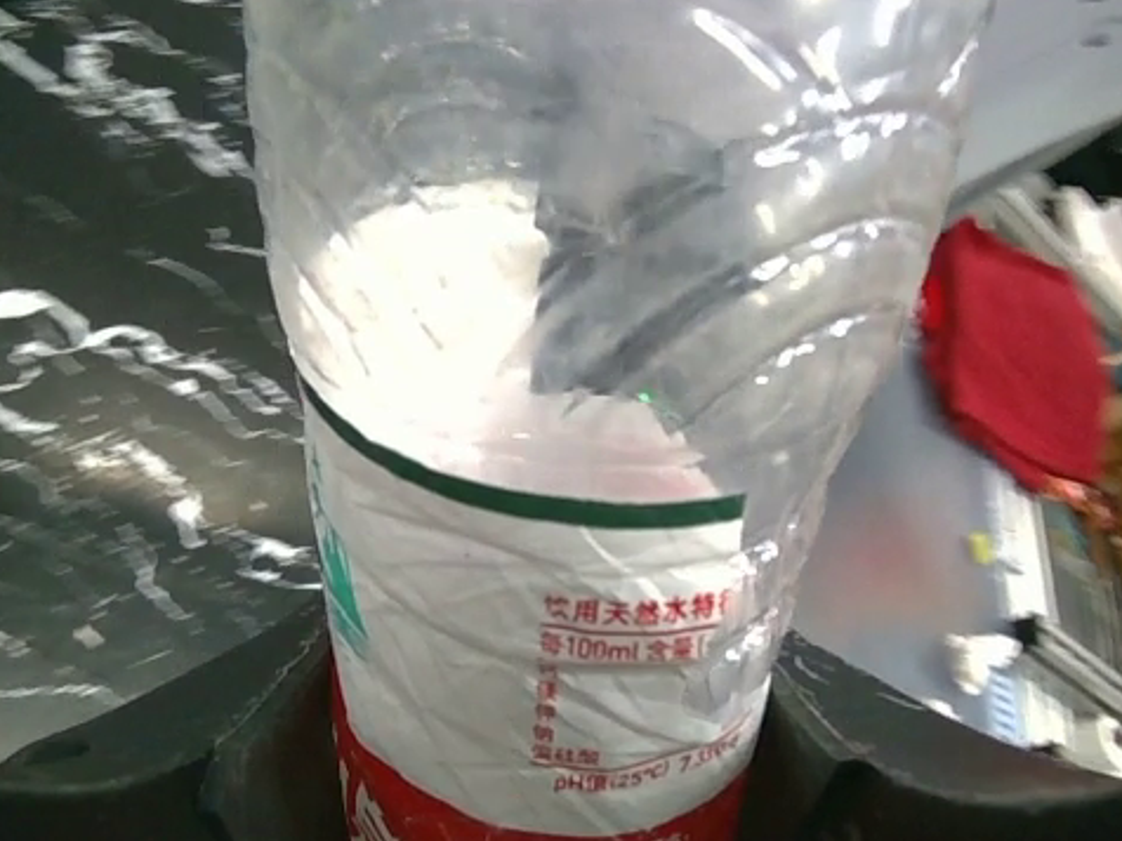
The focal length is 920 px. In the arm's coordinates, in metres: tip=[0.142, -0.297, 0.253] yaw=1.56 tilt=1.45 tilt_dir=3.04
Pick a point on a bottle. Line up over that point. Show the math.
Bottle: at (604, 154)
Where the gripper would land: (123, 821)
Gap right in the image: about -0.053 m, ignoring height (the point only appears right of the landing spot because of the viewpoint)
Gap up in the image: about -0.013 m, ignoring height (the point only appears above the landing spot because of the viewpoint)
Image right, in the arm's axes = (cos(yaw), sin(yaw)) = (cos(1.56), sin(1.56)) = (0.011, 1.000)
Image up, in the arm's axes = (-sin(yaw), cos(yaw)) = (-1.000, 0.011)
Move = gap right * image right + gap up * image up = -0.053 * (0.011, 1.000) + (-0.013) * (-1.000, 0.011) = (0.012, -0.053) m
Target = tip + move = (0.142, -0.297) + (0.012, -0.053) = (0.154, -0.350) m
Distance to move = sqrt(0.012^2 + (-0.053)^2) = 0.054 m
Lined up already (within 0.02 m)? 0.054 >= 0.02, so no
